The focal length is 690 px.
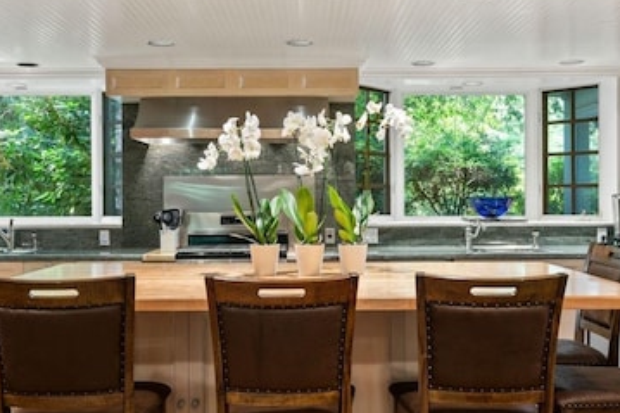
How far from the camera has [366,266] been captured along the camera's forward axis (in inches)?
121

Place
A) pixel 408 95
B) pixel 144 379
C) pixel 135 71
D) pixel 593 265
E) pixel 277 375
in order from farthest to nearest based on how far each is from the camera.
1. pixel 408 95
2. pixel 135 71
3. pixel 593 265
4. pixel 144 379
5. pixel 277 375

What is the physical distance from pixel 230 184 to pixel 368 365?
3.00 m

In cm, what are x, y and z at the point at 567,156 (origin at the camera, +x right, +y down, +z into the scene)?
(210, -41, 567)

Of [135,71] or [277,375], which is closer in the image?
[277,375]

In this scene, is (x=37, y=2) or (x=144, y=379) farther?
(x=37, y=2)

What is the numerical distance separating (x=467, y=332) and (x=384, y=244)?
135 inches

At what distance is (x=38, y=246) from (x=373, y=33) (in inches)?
120

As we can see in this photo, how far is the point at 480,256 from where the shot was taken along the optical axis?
471 centimetres

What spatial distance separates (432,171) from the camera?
579 centimetres

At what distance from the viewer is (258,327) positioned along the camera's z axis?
1.97m

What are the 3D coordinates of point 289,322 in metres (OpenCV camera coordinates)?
(-0.06, 0.33, 1.97)

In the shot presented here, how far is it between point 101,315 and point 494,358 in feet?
3.74

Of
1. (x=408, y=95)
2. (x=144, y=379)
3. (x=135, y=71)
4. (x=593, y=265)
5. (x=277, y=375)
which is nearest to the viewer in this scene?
(x=277, y=375)

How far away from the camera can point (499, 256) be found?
4.63 m

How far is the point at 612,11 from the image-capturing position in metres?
3.66

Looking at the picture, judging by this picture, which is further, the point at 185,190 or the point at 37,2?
the point at 185,190

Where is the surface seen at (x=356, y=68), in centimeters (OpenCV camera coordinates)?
(32, -96, 483)

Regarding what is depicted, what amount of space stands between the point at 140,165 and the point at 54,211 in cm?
86

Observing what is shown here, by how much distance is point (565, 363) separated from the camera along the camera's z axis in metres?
2.84

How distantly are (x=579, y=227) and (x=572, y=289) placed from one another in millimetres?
3278

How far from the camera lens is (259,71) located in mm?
4829

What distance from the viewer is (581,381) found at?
237cm
